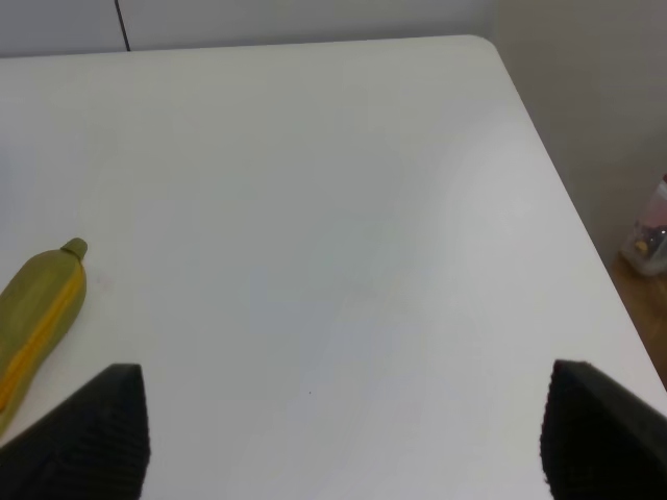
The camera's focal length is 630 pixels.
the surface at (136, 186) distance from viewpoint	55 centimetres
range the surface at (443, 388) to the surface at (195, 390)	17 centimetres
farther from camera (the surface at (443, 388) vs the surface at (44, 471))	the surface at (443, 388)
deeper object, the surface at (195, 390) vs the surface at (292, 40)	the surface at (292, 40)
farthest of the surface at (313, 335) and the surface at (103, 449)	the surface at (313, 335)
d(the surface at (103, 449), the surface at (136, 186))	48 centimetres
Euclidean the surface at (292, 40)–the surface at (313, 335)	38 centimetres
